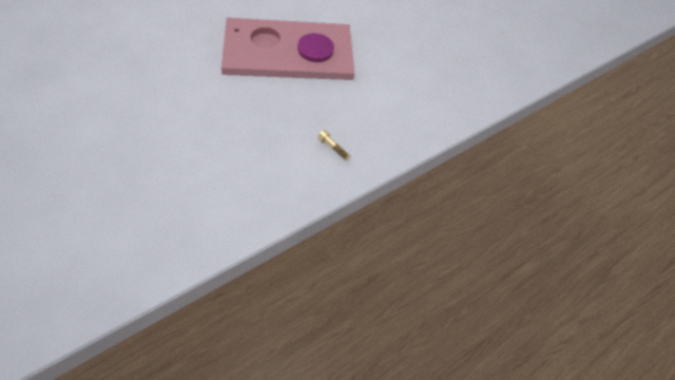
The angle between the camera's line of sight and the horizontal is 57°.
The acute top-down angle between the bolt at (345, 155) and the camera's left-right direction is 46°.
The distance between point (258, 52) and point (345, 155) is 17 centimeters.
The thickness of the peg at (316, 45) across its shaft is 4 centimeters.
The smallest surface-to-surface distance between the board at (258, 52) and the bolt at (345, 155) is 8 centimeters.
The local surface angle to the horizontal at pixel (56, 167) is 0°.
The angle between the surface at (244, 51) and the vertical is 90°.
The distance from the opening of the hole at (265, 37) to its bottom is 1 centimeter.
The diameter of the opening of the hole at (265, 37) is 4 centimeters.
